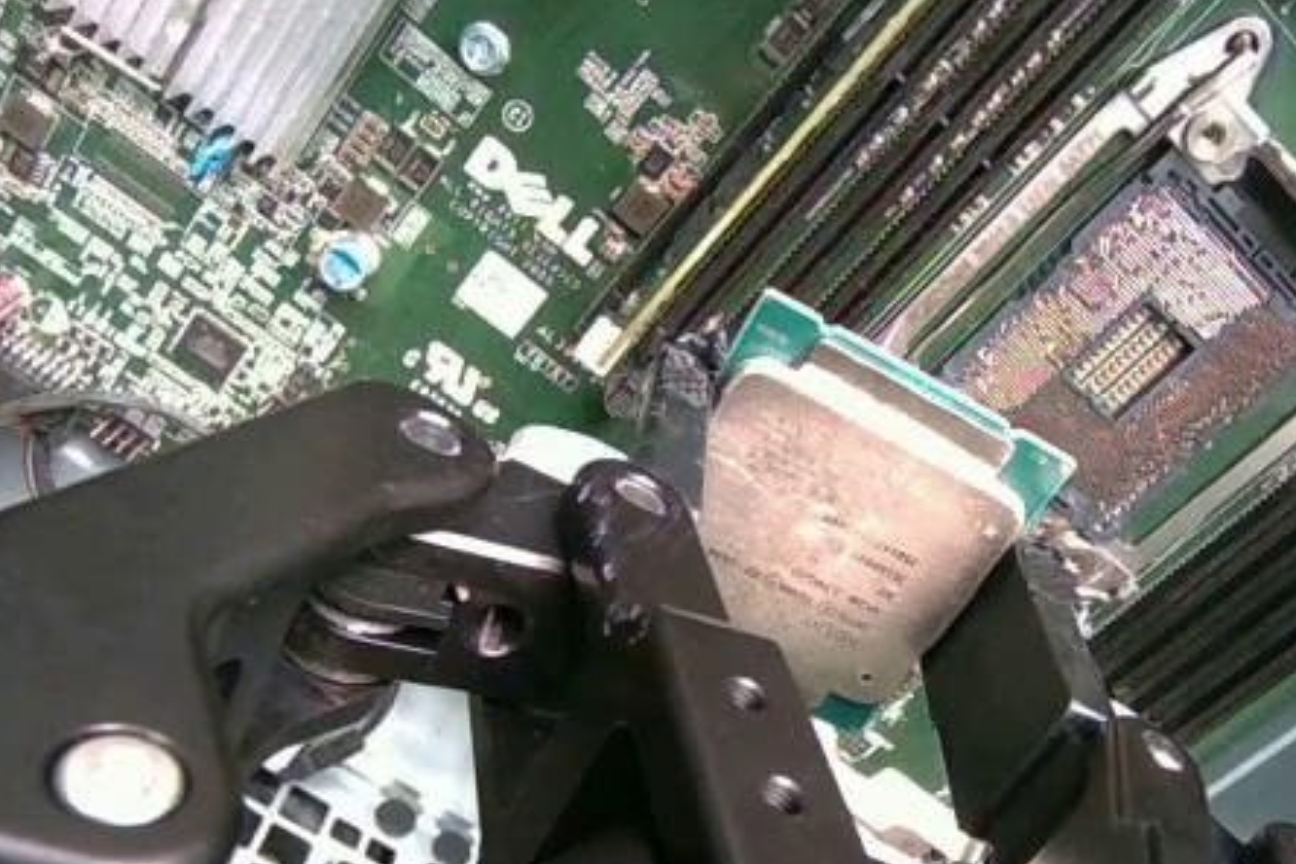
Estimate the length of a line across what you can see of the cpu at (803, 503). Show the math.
Real size ≈ 4.0 cm
Edges: (705, 446), (970, 600)
Size in the image = √((970 - 705)² + (600 - 446)²) = 306 px
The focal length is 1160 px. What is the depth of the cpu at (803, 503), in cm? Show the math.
Depth = focal length × real size / size in the image = 1160 × 4.0 / 306 = 15.2 cm
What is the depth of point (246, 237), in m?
0.206
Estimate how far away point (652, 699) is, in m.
0.088
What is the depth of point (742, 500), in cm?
14.3
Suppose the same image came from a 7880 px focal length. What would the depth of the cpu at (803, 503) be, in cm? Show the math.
Depth = focal length × real size / size in the image = 7880 × 4.0 / 306 = 103.0 cm
